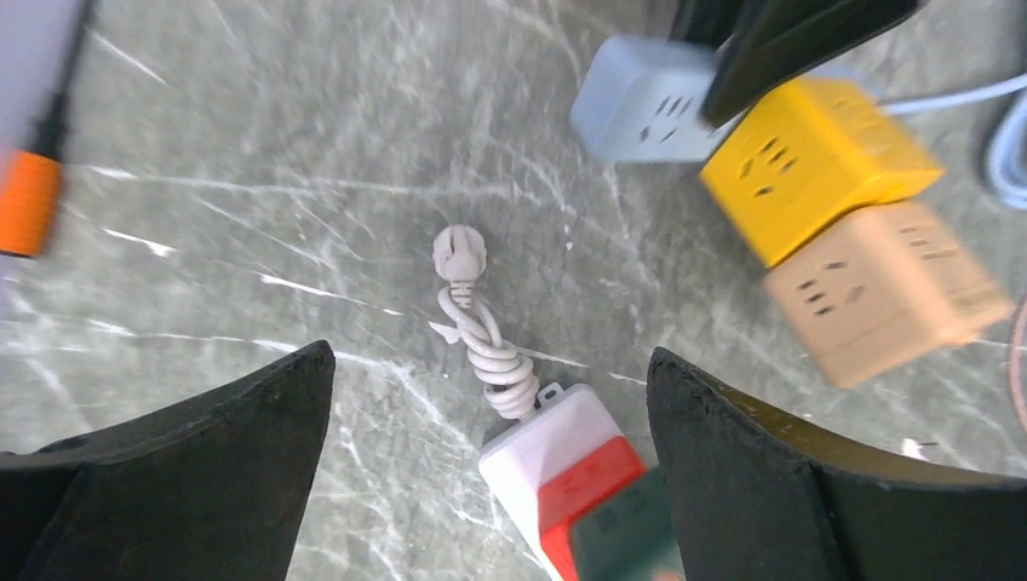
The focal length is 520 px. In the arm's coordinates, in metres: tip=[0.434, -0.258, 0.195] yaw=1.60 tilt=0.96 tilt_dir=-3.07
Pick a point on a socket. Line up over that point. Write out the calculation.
Socket: pixel (885, 295)
Spot straight below the gripper: (520, 341)
Error right in the picture ≈ 0.142 m
Error up in the picture ≈ 0.021 m
Picture right, in the arm's axes = (cos(yaw), sin(yaw)) = (cos(1.60), sin(1.60)) = (-0.029, 1.000)
Picture up, in the arm's axes = (-sin(yaw), cos(yaw)) = (-1.000, -0.029)
Move = error right · picture right + error up · picture up = 0.142 · (-0.029, 1.000) + 0.021 · (-1.000, -0.029) = (-0.025, 0.141) m
Target = tip + move = (0.434, -0.258) + (-0.025, 0.141) = (0.409, -0.117) m
Length of the move = √((-0.025)² + 0.141²) = 0.143 m
Lined up already (within 0.02 m)? 0.143 ≥ 0.02, so no
